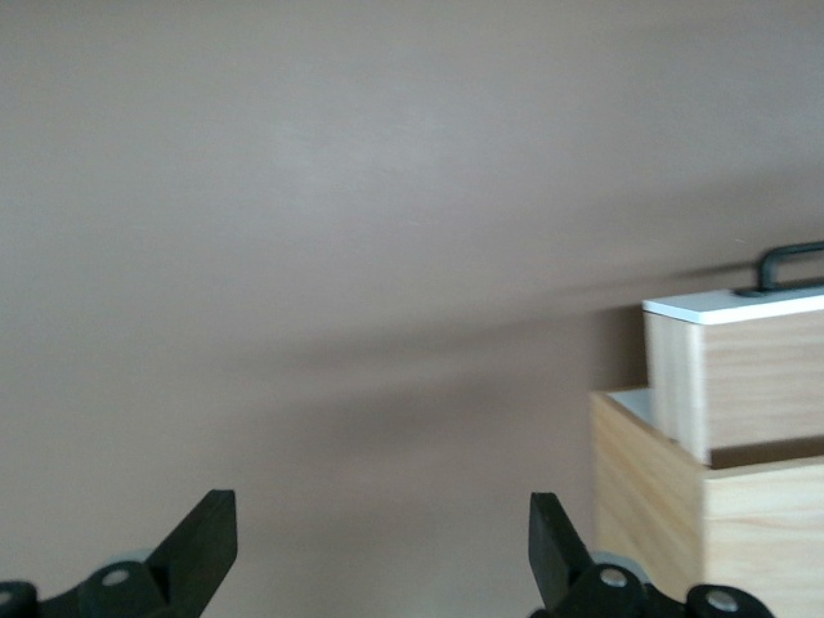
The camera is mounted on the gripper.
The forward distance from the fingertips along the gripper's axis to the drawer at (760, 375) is 8.9 inches.
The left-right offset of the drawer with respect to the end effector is 11.1 inches to the right.
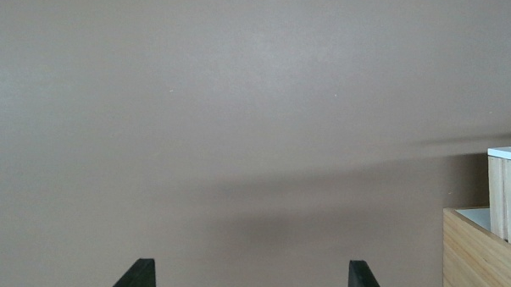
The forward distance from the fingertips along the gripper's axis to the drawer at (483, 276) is 11.0 inches.
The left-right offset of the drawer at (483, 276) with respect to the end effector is 11.9 inches to the right.
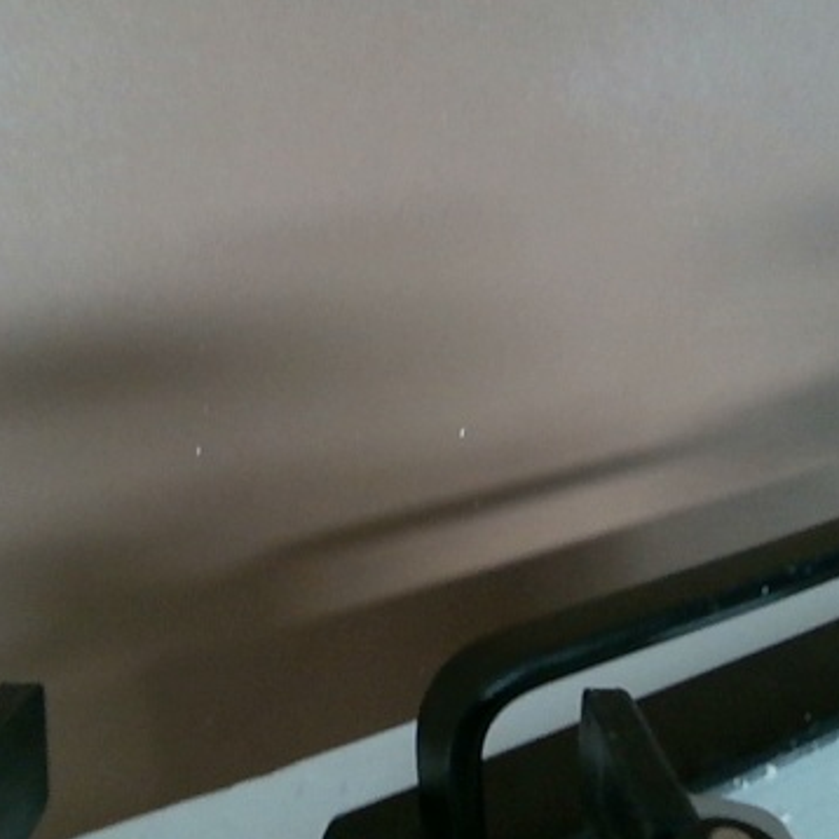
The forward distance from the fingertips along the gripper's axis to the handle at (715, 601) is 0.9 inches.
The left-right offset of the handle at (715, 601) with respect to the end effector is 3.2 inches to the right.
